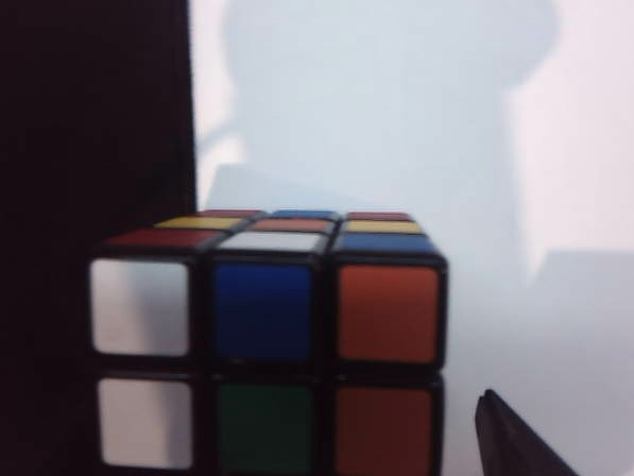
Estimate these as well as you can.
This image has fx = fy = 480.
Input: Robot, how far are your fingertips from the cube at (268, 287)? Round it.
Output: It measures 0.03 m.
